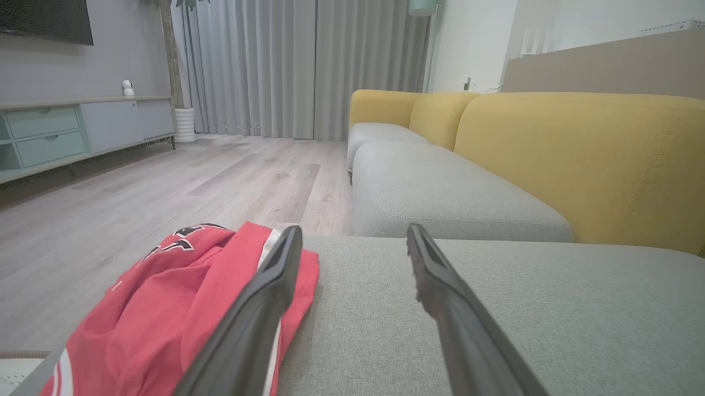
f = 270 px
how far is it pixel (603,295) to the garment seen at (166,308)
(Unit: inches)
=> 19.7
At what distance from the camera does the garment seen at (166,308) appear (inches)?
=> 7.9
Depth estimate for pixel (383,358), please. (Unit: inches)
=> 9.9
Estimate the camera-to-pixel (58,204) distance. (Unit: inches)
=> 53.3
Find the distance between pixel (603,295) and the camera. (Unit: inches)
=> 13.6
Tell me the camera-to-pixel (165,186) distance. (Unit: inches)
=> 66.2
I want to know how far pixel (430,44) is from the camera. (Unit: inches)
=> 127.4
